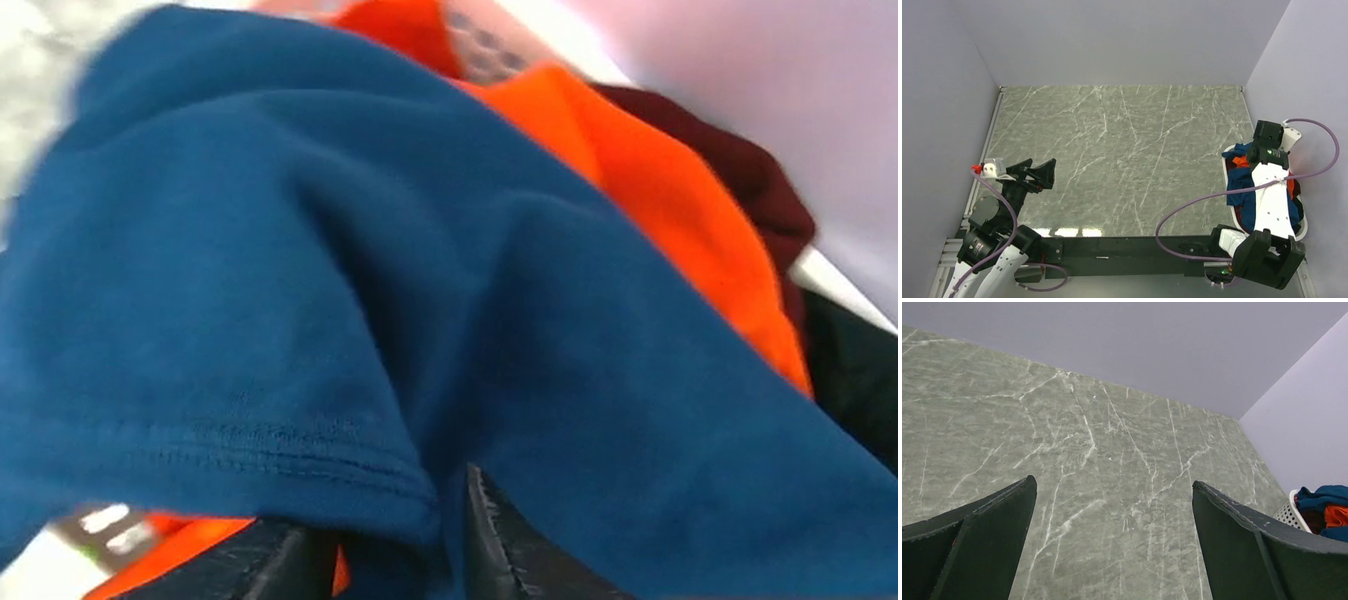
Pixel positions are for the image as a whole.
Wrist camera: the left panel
Q1. How far forward until the jaws are level with the blue t-shirt seen at (x=290, y=282), in inches?
A1. 0.4 inches.

Q2. If I wanted my jaws lined up with the blue t-shirt seen at (x=290, y=282), how far would I slide sideways, in inches?
A2. Left: 0.7 inches.

Q3. To get my fingers lined up with the orange t-shirt seen at (x=654, y=179), which way and how far do I move sideways?
A) left: 2.8 inches
B) right: 2.8 inches
A3. B) right: 2.8 inches

Q4. Along the approach axis only, how far from the fingertips to the orange t-shirt seen at (x=654, y=179)?
A) 2.6 inches
B) 3.8 inches
C) 5.6 inches
D) 8.2 inches
A4. B) 3.8 inches

